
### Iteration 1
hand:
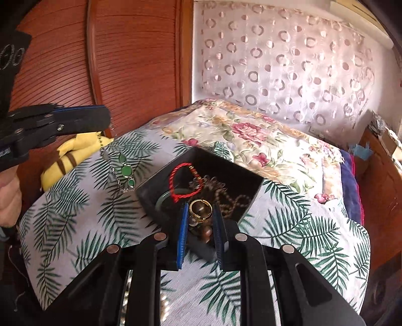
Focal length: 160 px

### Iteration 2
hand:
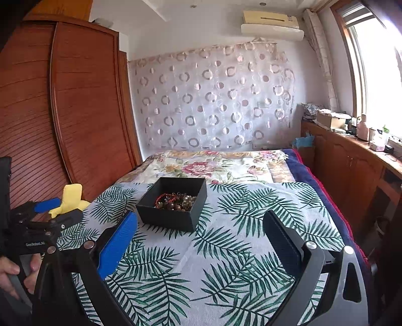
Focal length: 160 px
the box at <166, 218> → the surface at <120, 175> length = 115.6 cm
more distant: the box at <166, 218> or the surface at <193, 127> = the surface at <193, 127>
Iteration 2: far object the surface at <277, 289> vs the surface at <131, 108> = the surface at <131, 108>
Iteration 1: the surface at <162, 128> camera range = 88.8 cm
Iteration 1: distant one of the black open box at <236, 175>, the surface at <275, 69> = the surface at <275, 69>
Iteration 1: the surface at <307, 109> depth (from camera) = 143.6 cm
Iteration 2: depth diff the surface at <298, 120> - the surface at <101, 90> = 86.7 cm
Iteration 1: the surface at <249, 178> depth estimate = 21.9 cm
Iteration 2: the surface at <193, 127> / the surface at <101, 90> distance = 140.7 cm
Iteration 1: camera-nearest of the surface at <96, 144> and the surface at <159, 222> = the surface at <159, 222>
